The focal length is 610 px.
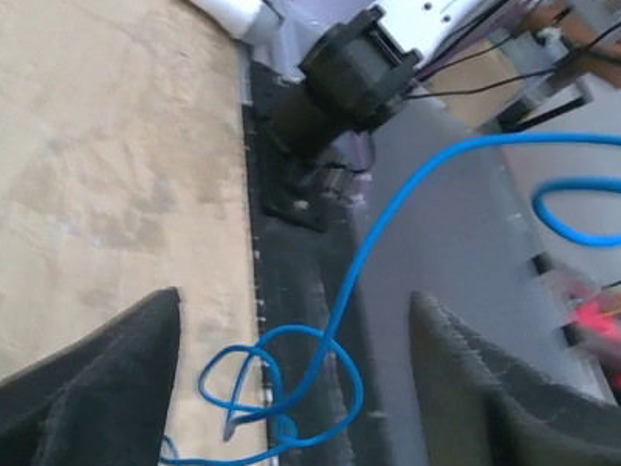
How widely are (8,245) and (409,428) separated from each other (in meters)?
0.317

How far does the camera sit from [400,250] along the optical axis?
2.038 feet

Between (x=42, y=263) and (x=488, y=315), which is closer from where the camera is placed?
(x=42, y=263)

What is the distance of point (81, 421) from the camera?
86 mm

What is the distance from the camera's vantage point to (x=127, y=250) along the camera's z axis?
0.391 meters

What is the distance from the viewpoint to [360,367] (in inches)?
18.73

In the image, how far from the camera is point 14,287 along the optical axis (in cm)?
32.5

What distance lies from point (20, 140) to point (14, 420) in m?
0.344

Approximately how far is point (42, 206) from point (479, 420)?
338mm

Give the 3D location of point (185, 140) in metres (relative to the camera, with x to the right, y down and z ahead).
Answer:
(-0.101, -0.076, 0.489)

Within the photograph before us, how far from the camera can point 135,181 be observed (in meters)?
0.427

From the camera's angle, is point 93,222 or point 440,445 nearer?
point 440,445

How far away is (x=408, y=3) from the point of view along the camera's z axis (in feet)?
1.539

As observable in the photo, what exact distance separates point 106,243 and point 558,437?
354 mm

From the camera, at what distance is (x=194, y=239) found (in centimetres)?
43.8

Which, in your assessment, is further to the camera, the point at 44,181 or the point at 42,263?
the point at 44,181

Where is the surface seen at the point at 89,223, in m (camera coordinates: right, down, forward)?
(-0.138, -0.006, 0.380)

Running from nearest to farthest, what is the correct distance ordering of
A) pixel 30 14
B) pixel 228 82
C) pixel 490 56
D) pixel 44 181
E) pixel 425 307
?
pixel 425 307
pixel 44 181
pixel 30 14
pixel 228 82
pixel 490 56

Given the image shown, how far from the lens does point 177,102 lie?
508mm

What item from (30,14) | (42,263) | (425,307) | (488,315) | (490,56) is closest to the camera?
(425,307)

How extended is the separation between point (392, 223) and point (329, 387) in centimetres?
24.5

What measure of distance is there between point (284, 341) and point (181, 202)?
127 millimetres

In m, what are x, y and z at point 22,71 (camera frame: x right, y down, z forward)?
(-0.196, -0.110, 0.408)
